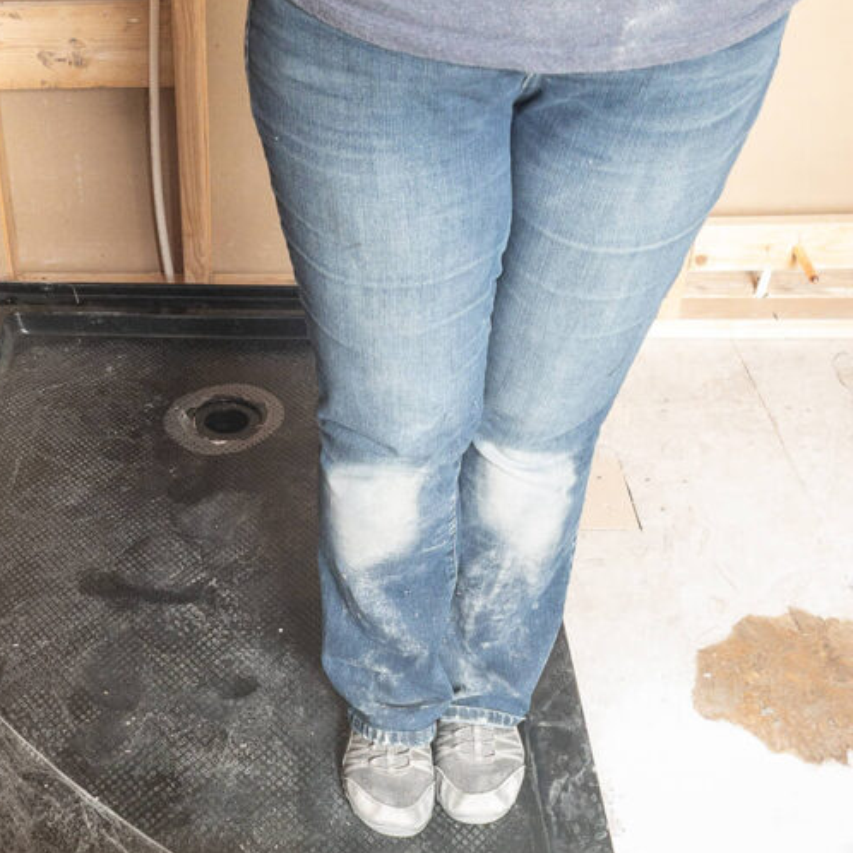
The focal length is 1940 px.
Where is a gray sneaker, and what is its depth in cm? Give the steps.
Position in the image: (389, 785)
Edges: (350, 737), (423, 826)
Apparent size = √((423 - 350)² + (826 - 737)²) = 115 px
Actual size ≈ 12.6 cm
Depth = focal length · actual size / apparent size = 1940 · 12.6 / 115 = 212.6 cm
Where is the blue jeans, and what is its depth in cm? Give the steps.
Position in the image: (473, 329)
Edges: (415, 740), (509, 72)
Apparent size = √((509 - 415)² + (740 - 72)²) = 675 px
Actual size ≈ 61.4 cm
Depth = focal length · actual size / apparent size = 1940 · 61.4 / 675 = 176.5 cm
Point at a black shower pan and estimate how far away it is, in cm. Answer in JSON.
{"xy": [143, 711], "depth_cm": 227.3}
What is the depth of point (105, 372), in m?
2.833
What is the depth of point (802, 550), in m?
2.517
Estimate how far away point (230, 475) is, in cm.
262.1
